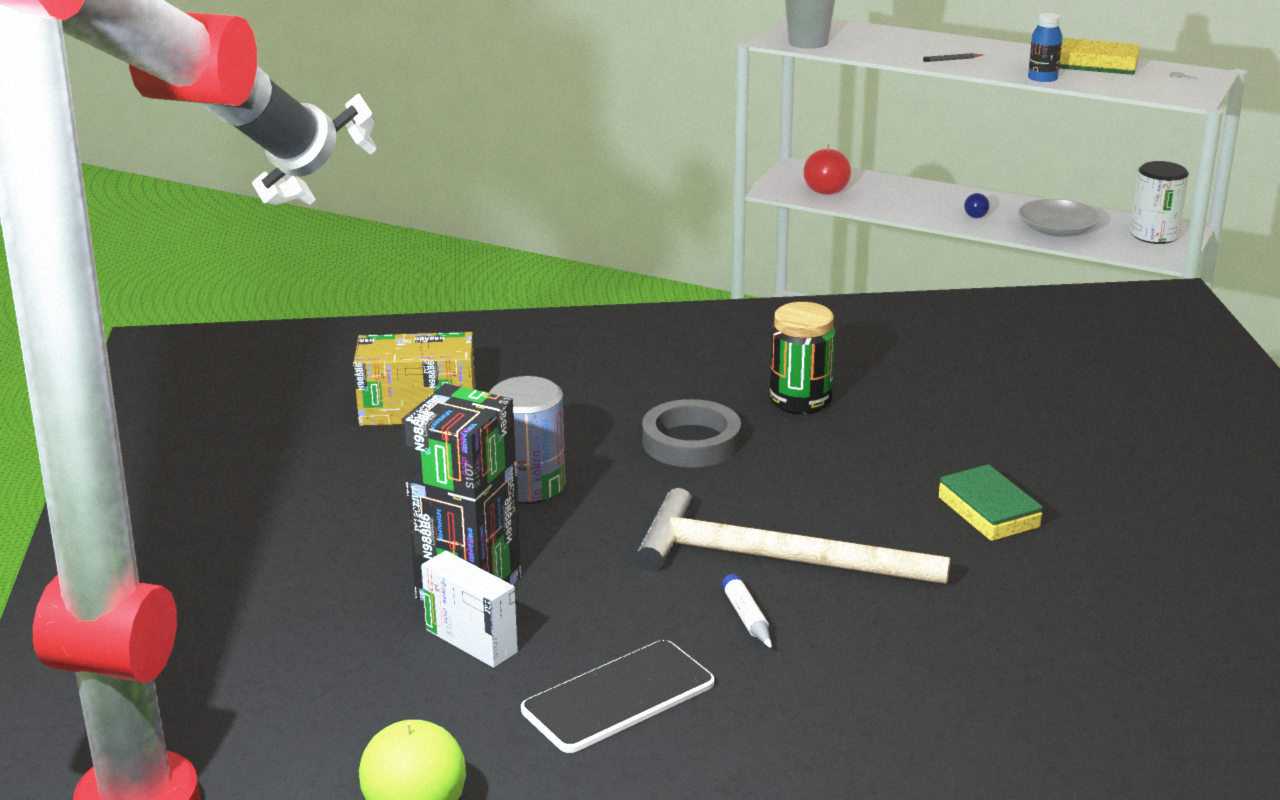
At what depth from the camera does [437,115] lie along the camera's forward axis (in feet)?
14.931

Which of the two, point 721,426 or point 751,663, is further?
point 721,426

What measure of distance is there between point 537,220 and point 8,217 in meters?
3.436

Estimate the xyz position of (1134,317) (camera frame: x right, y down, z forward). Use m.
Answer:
(0.597, -0.100, 2.155)

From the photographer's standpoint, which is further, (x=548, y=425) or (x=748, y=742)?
(x=548, y=425)

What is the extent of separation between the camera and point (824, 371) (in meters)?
1.924

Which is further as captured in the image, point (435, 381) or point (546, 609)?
point (435, 381)

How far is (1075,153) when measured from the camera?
3.843 metres

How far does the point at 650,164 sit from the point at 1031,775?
305.0 cm

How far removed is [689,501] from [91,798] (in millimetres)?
647

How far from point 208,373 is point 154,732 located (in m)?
0.772

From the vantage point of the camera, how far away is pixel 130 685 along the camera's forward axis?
129.9 centimetres

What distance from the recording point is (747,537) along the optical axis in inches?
66.56

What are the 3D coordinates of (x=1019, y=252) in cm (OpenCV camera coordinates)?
(85.1, -33.1, 400.1)

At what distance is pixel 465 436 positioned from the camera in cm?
152.9

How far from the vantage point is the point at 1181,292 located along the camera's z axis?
221.6 centimetres

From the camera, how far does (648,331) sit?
83.84 inches
